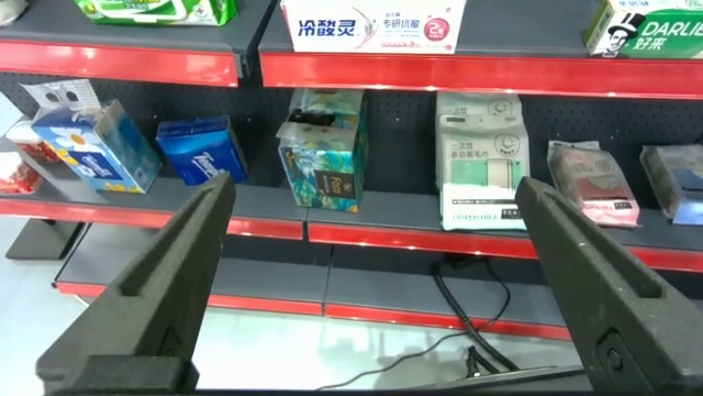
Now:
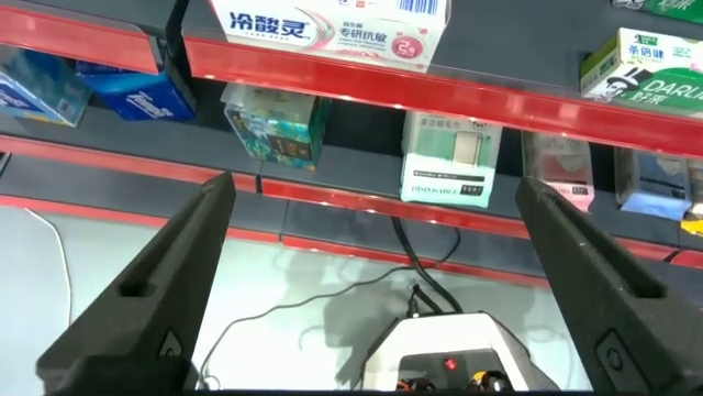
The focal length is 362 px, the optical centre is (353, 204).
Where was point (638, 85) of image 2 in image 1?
[636, 30]
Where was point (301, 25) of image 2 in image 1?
[353, 23]
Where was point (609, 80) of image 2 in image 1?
[609, 31]
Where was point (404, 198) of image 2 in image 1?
[447, 227]
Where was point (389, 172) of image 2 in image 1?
[428, 208]
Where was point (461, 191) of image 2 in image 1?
[502, 216]
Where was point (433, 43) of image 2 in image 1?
[457, 20]
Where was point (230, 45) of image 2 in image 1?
[296, 54]
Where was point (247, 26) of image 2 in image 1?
[311, 32]
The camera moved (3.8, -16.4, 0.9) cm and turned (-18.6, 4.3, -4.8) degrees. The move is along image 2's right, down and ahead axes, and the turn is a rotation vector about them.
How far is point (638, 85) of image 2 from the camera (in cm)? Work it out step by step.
Same point in image 1: (636, 30)
Lens distortion: small
Without the rotation = (636, 30) rotated by (18.6, -4.3, 4.8) degrees = (673, -99)
Disparity in y = -99 − 85 = -184 px
Pixels from centre = -99 − 204 = -303 px
Depth = (focal length × move down − pixels from centre × move ahead) / disparity = (362 × (-16.4) − (-303) × 0.9) / (-184) = (-5936.8 − (-272.7)) / (-184) = -5664.1 / (-184) = 30.8 cm
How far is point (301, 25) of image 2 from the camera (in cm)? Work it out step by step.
Same point in image 1: (353, 23)
Lens distortion: small
Without the rotation = (353, 23) rotated by (18.6, -4.3, 4.8) degrees = (347, -161)
Disparity in y = -161 − 25 = -186 px
Pixels from centre = -161 − 204 = -365 px
Depth = (focal length × move down − pixels from centre × move ahead) / disparity = (362 × (-16.4) − (-365) × 0.9) / (-186) = (-5936.8 − (-328.5)) / (-186) = -5608.3 / (-186) = 30.2 cm
